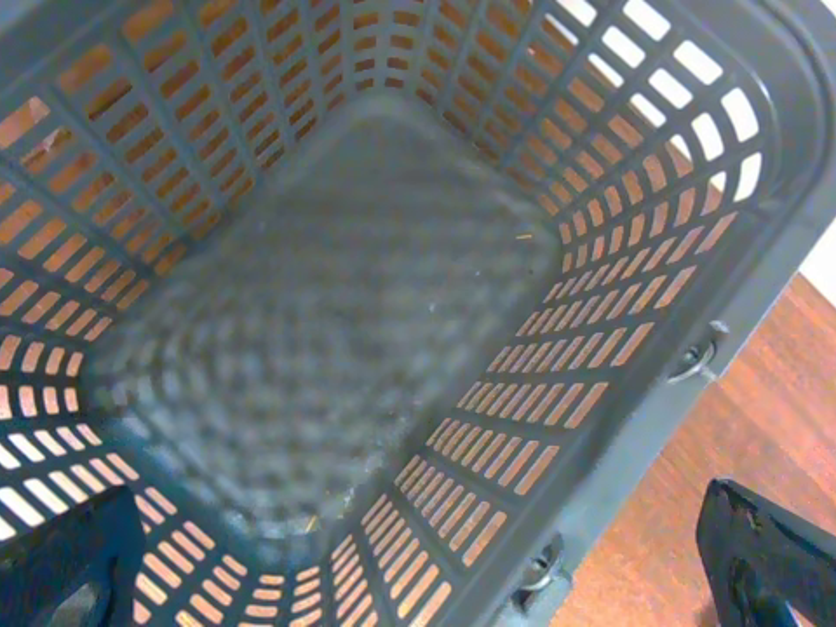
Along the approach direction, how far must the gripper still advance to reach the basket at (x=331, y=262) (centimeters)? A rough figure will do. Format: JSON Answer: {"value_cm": 36}
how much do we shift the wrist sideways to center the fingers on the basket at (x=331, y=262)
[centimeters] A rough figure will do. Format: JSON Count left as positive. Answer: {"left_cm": 8}
